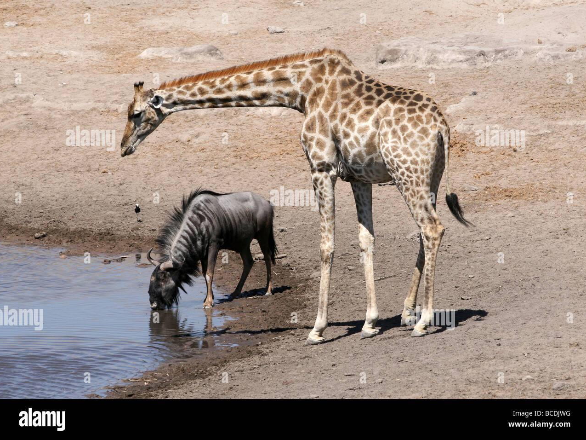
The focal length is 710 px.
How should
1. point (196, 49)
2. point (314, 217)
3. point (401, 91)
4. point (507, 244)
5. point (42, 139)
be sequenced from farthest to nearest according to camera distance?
point (196, 49) → point (42, 139) → point (314, 217) → point (507, 244) → point (401, 91)

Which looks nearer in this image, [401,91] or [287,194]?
[401,91]

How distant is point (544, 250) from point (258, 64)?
506cm

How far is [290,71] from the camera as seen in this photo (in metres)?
8.38

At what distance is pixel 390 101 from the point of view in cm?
801

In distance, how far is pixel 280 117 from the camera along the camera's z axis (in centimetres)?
1836

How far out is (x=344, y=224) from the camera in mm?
13092

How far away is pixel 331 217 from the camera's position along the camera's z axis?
26.9 feet

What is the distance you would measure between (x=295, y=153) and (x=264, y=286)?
19.0 ft

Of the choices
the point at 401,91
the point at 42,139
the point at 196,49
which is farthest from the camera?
the point at 196,49

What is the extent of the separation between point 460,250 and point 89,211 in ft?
25.6

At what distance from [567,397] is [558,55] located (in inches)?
596

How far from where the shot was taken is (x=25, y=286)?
436 inches

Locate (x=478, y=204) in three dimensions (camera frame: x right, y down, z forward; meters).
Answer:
(3.39, -0.28, 13.04)

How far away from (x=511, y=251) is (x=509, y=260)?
15.6 inches

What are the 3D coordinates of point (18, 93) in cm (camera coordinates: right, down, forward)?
(-770, -353, 1999)

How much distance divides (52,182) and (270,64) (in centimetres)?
930

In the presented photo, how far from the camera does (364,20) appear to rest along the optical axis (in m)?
25.2

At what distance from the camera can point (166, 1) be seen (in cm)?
2825

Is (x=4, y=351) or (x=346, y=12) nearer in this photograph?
(x=4, y=351)

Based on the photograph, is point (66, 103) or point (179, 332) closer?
point (179, 332)

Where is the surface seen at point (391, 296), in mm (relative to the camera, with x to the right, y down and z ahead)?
(1363, 1055, 9825)

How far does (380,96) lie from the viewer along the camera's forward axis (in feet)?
26.6
